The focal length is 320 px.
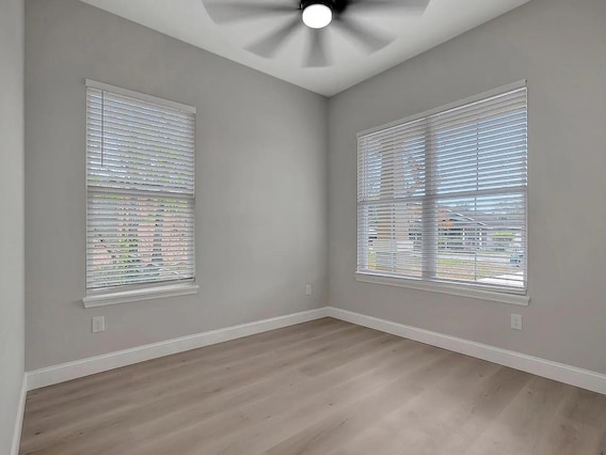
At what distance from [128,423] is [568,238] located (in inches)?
129

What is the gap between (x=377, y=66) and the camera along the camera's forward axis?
3590 millimetres

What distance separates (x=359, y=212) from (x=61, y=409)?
129 inches

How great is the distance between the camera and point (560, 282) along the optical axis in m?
2.38

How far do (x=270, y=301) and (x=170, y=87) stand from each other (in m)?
2.50

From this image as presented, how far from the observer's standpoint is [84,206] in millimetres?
2641

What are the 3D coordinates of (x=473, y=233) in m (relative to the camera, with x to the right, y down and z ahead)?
(1.57, 0.05, 2.89)

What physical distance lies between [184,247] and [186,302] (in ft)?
1.79

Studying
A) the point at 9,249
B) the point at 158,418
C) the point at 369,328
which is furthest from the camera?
the point at 369,328

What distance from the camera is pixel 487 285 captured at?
2.79 meters

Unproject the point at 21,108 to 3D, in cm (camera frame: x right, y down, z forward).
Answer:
(-185, -78, 218)

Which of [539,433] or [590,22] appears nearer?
[539,433]

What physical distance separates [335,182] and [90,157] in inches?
108

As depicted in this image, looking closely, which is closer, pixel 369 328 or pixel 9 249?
pixel 9 249

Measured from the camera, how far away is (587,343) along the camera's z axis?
2.25 metres

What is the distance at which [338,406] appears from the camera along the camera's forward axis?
2.13m

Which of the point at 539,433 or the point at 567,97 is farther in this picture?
the point at 567,97

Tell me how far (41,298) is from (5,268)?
1190 millimetres

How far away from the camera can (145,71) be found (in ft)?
9.71

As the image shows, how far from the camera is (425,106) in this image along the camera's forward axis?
10.7 ft

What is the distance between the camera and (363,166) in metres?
3.97

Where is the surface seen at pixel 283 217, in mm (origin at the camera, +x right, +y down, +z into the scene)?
(-239, -125, 3975)

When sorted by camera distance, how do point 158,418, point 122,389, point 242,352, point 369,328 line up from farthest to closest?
point 369,328 > point 242,352 > point 122,389 > point 158,418
